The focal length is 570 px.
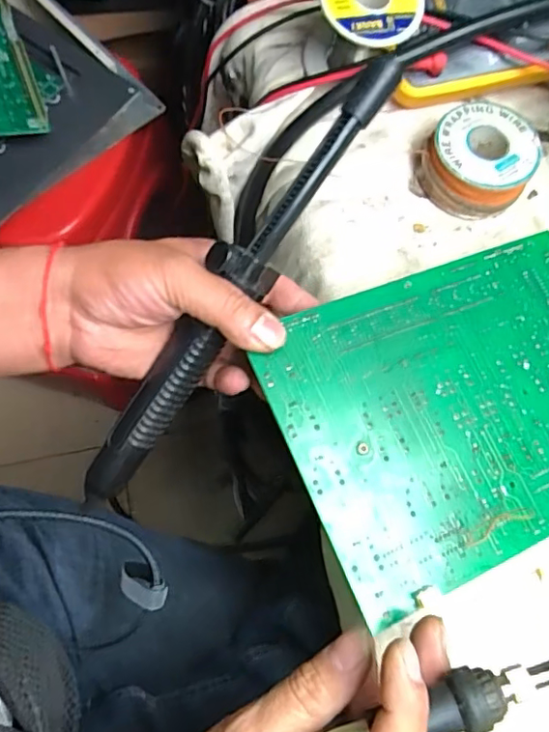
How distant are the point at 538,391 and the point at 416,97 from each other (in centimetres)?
21.9

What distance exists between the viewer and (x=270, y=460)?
64.2cm

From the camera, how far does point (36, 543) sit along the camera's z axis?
0.403 meters

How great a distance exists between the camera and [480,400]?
1.043ft

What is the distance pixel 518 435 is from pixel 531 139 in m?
0.195

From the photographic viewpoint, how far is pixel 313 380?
0.300 meters

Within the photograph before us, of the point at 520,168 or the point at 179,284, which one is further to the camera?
the point at 520,168

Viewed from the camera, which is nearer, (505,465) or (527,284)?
(505,465)

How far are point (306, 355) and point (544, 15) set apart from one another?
0.925 feet

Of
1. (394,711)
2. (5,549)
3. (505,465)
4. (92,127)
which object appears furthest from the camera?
(92,127)

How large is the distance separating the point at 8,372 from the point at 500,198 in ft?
1.027

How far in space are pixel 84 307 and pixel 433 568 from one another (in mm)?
217

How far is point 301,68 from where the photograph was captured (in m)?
0.414

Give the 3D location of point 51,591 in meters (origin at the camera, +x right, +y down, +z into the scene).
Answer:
(-0.150, 0.152, 0.386)

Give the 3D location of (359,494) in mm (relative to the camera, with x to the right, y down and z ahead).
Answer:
(42, 64, 283)

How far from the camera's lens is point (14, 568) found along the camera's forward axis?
38.1cm

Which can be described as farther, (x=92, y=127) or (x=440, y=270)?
(x=92, y=127)

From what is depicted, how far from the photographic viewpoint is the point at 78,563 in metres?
0.407

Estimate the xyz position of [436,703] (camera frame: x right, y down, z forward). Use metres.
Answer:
(0.063, 0.132, 0.223)

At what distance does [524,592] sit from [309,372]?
164 mm

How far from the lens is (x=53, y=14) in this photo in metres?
0.586

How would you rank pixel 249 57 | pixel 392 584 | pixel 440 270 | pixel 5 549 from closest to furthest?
pixel 392 584
pixel 440 270
pixel 5 549
pixel 249 57

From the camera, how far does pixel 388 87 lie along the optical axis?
0.289 m
